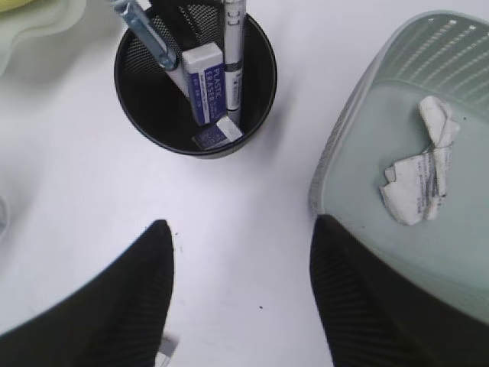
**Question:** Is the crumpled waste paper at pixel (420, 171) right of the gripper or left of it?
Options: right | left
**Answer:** right

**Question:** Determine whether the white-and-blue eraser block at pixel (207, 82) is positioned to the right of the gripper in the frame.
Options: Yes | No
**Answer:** No

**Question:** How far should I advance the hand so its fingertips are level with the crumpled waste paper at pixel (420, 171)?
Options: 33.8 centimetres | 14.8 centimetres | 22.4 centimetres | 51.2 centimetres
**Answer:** 14.8 centimetres

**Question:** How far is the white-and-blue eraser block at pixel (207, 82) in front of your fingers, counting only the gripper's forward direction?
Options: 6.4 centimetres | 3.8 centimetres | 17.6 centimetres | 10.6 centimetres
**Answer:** 10.6 centimetres

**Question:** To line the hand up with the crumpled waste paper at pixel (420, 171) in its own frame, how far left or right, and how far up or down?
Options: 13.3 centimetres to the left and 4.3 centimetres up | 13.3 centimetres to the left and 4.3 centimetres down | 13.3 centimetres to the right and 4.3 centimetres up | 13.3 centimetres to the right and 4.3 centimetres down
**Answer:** 13.3 centimetres to the right and 4.3 centimetres down

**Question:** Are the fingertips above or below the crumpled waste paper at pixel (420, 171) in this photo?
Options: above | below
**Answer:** below

